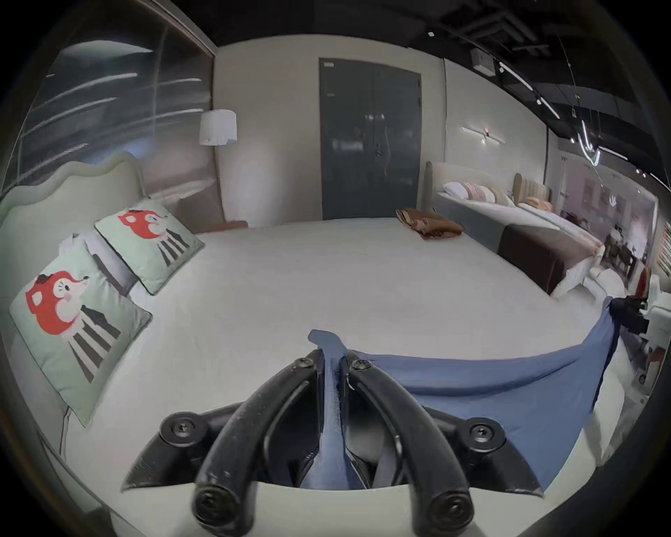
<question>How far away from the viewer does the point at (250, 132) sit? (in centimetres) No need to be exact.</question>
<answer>195 cm.</answer>
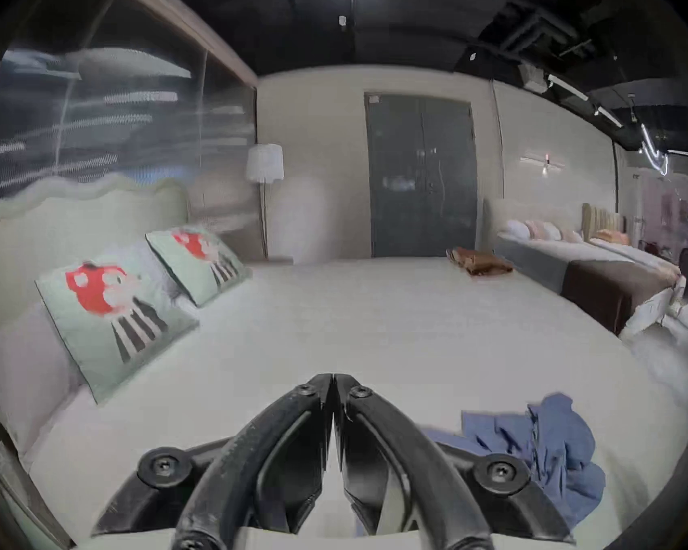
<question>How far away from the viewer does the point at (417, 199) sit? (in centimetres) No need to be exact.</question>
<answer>269 cm.</answer>
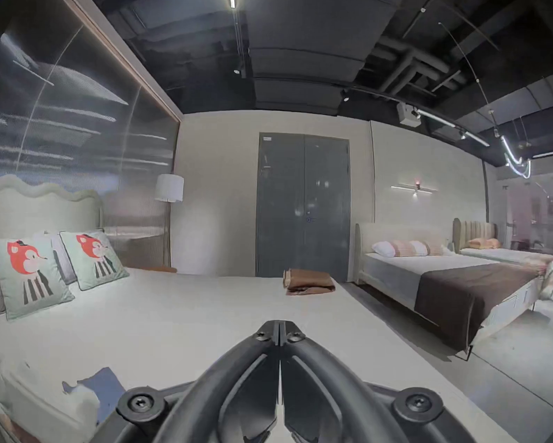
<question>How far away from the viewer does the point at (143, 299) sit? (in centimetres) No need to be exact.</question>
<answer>77 cm.</answer>
